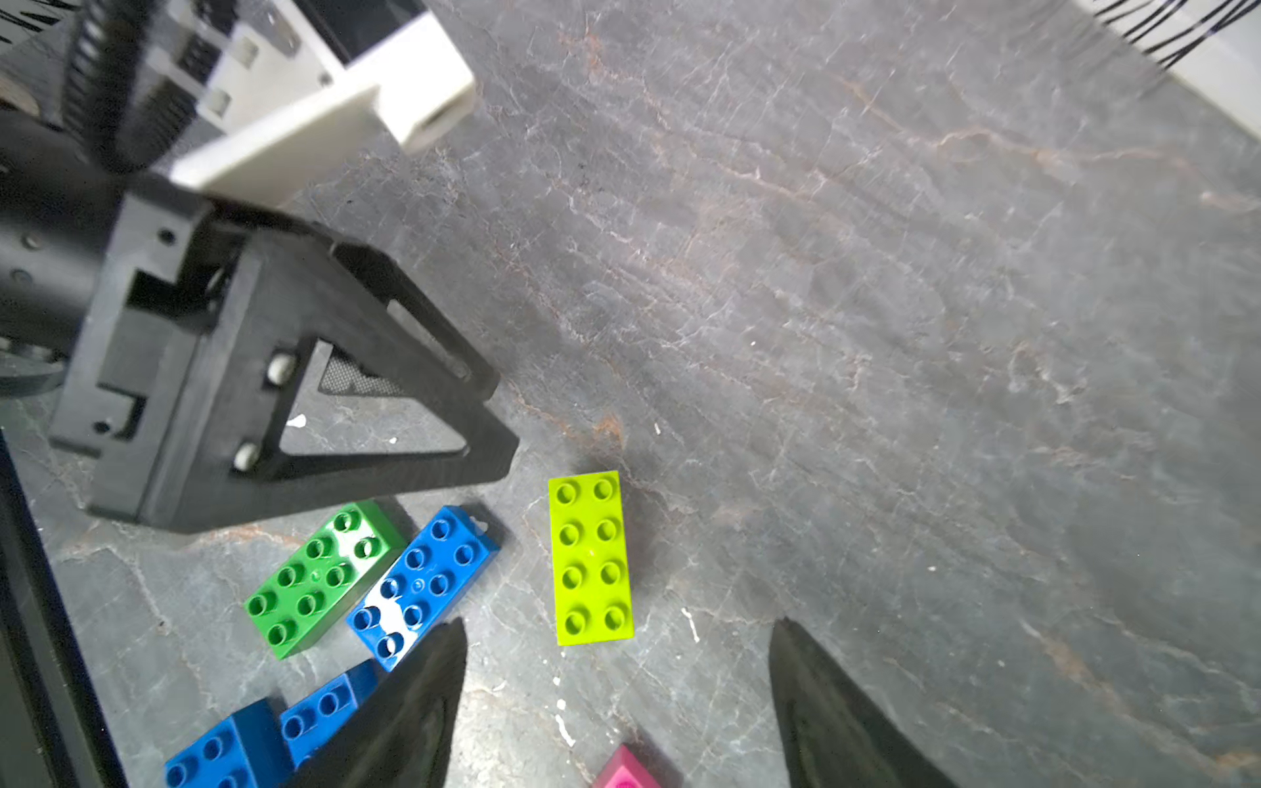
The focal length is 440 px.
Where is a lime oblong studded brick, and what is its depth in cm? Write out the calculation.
Position in the image: (588, 526)
Endpoints: (553, 561), (625, 555)
Apparent span = √((625 − 553)² + (561 − 555)²) = 72 px
Real span ≈ 3.1 cm
Distance from the camera = focal length × real span ÷ apparent span = 440 × 3.1 ÷ 72 = 18.9 cm
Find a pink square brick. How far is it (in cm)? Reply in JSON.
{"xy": [624, 762], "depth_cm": 18.9}
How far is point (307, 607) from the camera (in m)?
0.205
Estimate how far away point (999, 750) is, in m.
0.201
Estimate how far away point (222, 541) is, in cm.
23.1
